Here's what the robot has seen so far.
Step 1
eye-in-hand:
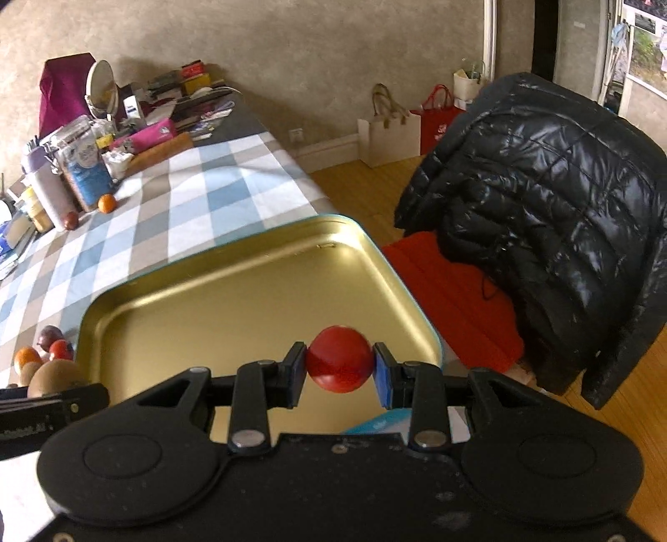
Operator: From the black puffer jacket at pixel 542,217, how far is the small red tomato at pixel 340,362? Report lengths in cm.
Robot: 57.5 cm
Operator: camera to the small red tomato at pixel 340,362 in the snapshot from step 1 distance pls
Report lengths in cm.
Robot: 11.9 cm
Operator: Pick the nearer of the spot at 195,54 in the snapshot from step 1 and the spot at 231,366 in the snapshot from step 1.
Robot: The spot at 231,366 in the snapshot from step 1
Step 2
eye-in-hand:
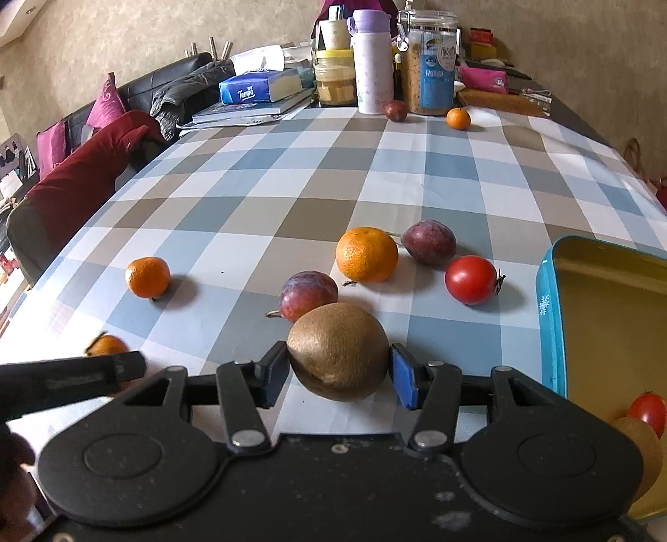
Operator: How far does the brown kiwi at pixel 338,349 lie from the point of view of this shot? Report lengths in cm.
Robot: 12.2 cm
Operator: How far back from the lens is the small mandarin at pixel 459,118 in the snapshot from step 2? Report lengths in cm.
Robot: 41.2 cm
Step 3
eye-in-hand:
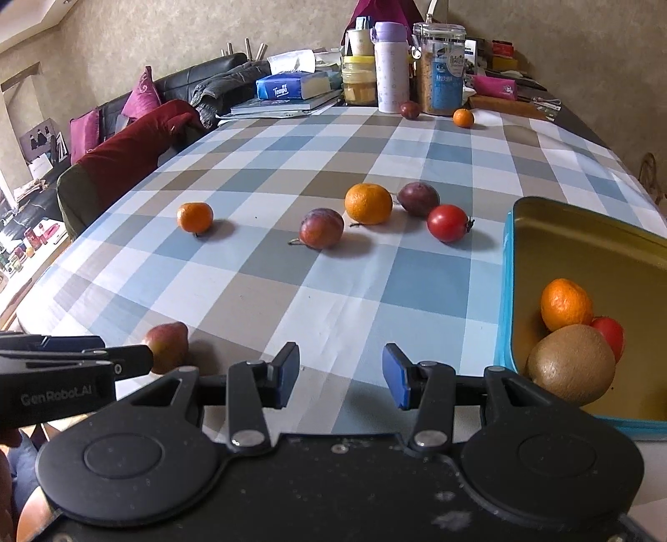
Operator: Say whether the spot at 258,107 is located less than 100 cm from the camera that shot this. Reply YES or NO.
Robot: YES
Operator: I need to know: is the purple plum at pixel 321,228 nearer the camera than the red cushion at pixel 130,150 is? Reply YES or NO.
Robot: YES
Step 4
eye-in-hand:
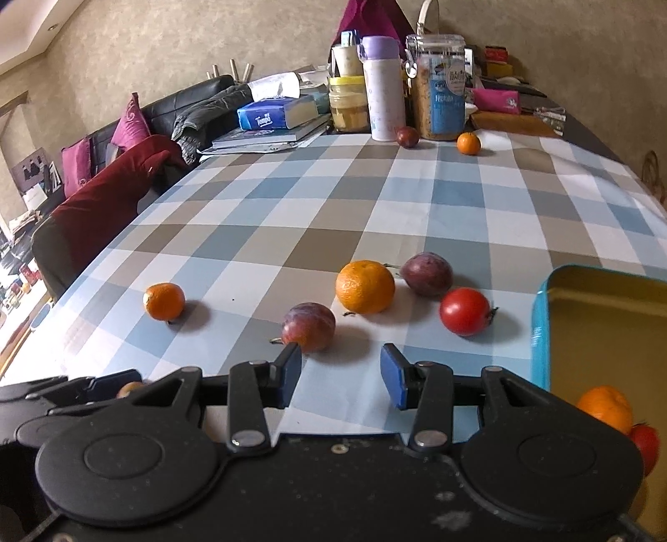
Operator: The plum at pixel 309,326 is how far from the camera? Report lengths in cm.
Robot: 20.1 cm
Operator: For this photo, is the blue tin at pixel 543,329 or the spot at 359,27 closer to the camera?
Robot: The blue tin at pixel 543,329
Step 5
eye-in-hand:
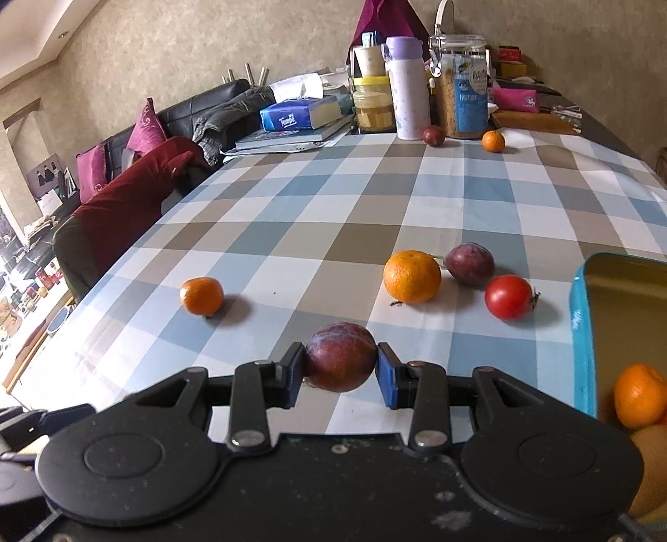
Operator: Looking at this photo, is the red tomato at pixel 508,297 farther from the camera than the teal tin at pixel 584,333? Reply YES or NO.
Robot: YES
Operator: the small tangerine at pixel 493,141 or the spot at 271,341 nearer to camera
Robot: The spot at 271,341
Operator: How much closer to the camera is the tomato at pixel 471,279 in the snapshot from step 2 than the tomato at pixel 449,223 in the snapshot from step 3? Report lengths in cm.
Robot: 5.9 cm
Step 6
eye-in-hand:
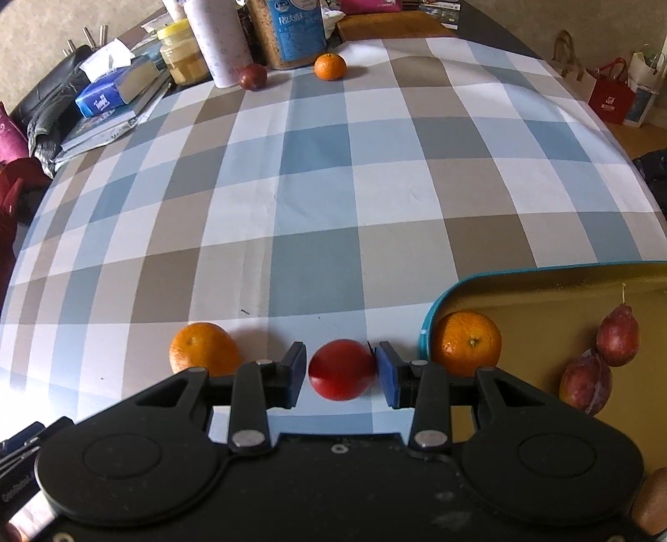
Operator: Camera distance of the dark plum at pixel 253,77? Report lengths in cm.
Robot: 32.5 cm
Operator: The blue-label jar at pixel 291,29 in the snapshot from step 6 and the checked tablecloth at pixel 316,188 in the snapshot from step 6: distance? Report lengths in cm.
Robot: 24.8 cm
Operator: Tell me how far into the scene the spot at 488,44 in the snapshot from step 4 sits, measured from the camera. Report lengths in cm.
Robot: 108.5 cm
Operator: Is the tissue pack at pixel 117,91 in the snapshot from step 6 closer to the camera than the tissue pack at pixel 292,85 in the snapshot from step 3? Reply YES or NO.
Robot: YES
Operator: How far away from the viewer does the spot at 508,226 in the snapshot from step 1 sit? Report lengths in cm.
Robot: 57.4 cm
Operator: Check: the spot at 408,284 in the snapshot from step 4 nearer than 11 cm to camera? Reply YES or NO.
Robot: NO
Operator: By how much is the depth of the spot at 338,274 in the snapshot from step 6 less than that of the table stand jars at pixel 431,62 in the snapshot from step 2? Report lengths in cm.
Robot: 18.8 cm
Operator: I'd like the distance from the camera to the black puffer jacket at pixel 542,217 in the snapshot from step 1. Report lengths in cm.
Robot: 51.2 cm
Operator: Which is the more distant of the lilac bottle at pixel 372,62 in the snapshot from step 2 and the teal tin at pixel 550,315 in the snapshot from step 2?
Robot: The lilac bottle
